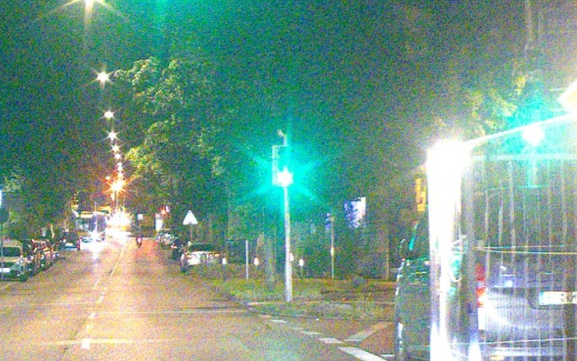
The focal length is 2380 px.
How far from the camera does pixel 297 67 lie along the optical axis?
5771 centimetres

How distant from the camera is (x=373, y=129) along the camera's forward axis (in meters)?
59.4

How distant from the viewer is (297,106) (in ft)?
186

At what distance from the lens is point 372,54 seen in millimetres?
63149

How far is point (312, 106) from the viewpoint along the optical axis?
5682 centimetres

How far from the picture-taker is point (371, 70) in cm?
6929

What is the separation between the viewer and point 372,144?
5976 centimetres

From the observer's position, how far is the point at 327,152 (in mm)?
60681

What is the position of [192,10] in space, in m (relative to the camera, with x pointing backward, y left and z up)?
(-58.65, 2.36, 4.17)

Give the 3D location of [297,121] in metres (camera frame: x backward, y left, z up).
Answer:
(-57.07, -0.23, 1.39)

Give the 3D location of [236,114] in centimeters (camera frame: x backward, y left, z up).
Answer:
(-5840, 126, 160)

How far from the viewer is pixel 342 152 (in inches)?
2422
